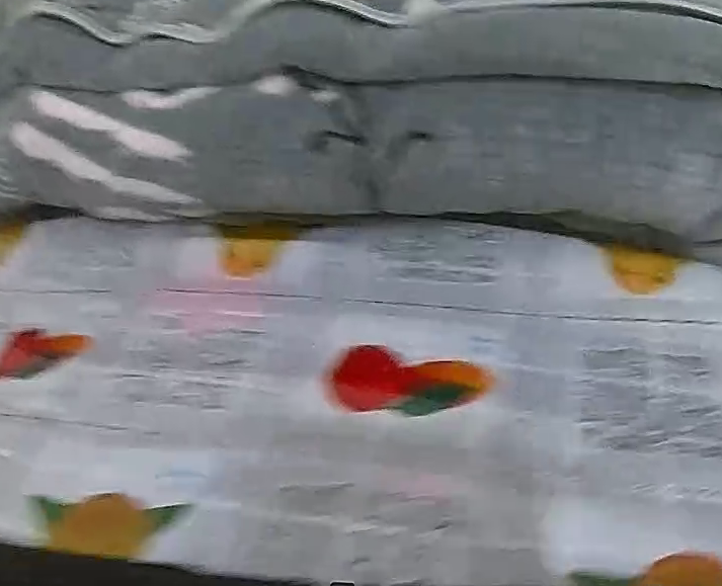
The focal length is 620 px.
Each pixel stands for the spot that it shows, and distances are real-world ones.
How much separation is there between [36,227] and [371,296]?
298 millimetres

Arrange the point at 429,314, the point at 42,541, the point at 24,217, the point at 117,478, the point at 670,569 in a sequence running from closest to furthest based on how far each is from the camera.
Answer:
the point at 670,569
the point at 42,541
the point at 117,478
the point at 429,314
the point at 24,217

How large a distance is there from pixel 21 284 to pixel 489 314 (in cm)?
34.4

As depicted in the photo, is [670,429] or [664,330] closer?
[670,429]

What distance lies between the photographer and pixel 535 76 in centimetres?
31.3

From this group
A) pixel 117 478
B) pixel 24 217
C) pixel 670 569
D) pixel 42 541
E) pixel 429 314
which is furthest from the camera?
pixel 24 217

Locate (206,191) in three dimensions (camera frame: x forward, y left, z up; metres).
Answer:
(0.388, 0.099, 0.067)

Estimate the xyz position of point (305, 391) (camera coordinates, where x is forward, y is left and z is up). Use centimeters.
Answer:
(30.7, 2.8, -4.7)

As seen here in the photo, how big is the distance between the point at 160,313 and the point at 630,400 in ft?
0.91

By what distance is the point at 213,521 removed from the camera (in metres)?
0.24

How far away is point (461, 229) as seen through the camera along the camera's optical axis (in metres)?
0.39

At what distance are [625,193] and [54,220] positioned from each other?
16.33 inches

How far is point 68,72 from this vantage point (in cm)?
42.6

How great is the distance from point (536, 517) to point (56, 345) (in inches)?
12.13

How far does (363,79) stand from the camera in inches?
13.73

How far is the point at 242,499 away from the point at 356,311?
0.14 metres

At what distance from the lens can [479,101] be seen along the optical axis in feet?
1.07

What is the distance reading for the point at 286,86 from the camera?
36.5 centimetres

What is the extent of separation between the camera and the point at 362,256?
38.6cm

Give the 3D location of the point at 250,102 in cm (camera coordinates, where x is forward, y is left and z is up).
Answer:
(36.7, 7.0, 11.7)

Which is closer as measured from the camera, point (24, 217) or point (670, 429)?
point (670, 429)

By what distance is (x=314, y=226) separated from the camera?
40.6 centimetres

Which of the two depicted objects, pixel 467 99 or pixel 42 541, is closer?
pixel 42 541
